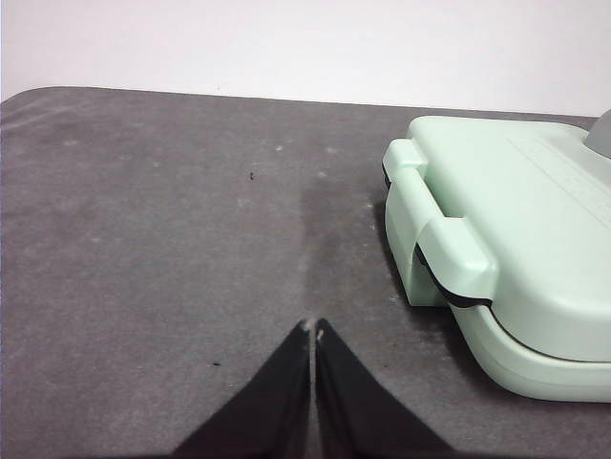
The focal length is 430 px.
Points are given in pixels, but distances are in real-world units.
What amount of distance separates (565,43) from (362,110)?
1.075 feet

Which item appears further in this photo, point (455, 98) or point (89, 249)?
point (455, 98)

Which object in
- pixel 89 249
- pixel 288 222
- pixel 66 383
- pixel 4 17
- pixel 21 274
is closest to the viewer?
pixel 66 383

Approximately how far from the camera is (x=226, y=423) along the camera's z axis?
0.243 ft

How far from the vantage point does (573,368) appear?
0.671 feet

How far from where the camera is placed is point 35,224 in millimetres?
356

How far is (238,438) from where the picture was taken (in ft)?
0.23

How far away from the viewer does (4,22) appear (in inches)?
23.82

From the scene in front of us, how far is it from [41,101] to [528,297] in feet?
2.15

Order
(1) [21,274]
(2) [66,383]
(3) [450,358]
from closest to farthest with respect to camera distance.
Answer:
(2) [66,383], (3) [450,358], (1) [21,274]

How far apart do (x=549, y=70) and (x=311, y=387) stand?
0.68 meters

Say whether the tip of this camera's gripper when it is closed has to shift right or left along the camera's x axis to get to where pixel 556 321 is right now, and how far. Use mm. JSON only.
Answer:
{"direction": "right", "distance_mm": 107}

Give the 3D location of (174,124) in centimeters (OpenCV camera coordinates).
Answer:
(-18.0, -13.7, 56.5)

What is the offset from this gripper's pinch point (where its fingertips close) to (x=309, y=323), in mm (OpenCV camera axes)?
(-3, 32, 160)

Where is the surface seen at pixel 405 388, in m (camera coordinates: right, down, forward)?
(0.053, 0.090, 0.248)

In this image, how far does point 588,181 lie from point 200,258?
0.28 m

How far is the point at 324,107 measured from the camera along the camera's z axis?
0.67 meters

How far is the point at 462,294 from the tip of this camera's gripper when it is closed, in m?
0.13

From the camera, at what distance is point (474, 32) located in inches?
25.71

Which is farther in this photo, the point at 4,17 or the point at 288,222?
the point at 4,17

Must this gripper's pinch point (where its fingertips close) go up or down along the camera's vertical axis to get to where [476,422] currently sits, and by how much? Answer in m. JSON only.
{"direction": "down", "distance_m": 0.073}

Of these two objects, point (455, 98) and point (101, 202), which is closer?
point (101, 202)

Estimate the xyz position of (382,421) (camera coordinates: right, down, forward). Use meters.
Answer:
(0.012, 0.032, 0.073)

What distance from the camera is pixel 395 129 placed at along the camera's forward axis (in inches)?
24.02

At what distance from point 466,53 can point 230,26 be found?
0.36 m

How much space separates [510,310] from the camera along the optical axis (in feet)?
0.68

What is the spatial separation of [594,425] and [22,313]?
343 millimetres
